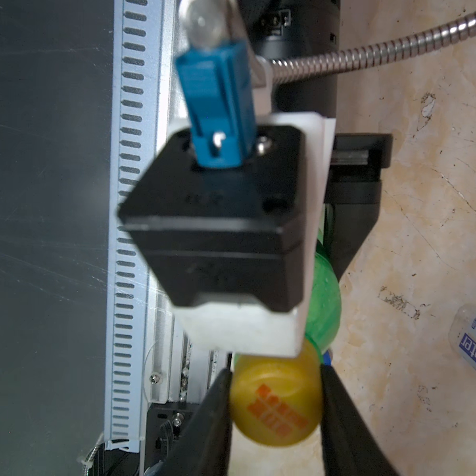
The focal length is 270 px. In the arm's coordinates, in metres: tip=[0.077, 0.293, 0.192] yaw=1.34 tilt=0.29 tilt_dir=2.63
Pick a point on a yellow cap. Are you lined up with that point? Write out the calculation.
Yellow cap: pixel (275, 390)
Spot straight below the gripper: (278, 386)
Error right in the image ≈ -0.003 m
Error up in the image ≈ 0.011 m
Image right, in the arm's axes = (cos(yaw), sin(yaw)) = (cos(1.34), sin(1.34)) = (0.229, 0.973)
Image up, in the arm's axes = (-sin(yaw), cos(yaw)) = (-0.973, 0.229)
Move = error right * image right + error up * image up = -0.003 * (0.229, 0.973) + 0.011 * (-0.973, 0.229) = (-0.011, 0.000) m
New position = tip + move = (0.077, 0.293) + (-0.011, 0.000) = (0.066, 0.293) m
Distance to move = sqrt((-0.011)^2 + 0.000^2) = 0.011 m
Lined up (within 0.02 m)? 0.011 < 0.02, so yes
